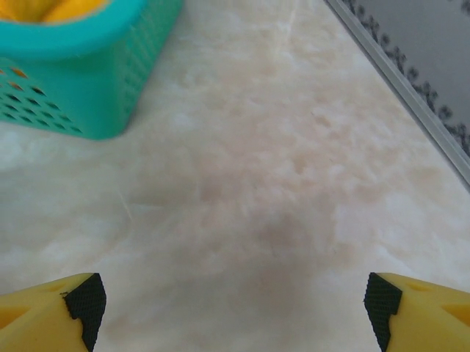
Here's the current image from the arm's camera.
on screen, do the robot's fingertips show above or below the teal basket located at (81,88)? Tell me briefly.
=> In the picture, the robot's fingertips are below the teal basket located at (81,88).
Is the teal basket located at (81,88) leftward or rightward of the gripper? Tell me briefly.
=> Left.
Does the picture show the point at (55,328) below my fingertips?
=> Yes.
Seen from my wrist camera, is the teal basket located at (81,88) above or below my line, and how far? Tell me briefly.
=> Looks like 5.2 centimeters up.
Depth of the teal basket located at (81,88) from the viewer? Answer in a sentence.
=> Its depth is about 13.4 centimeters.
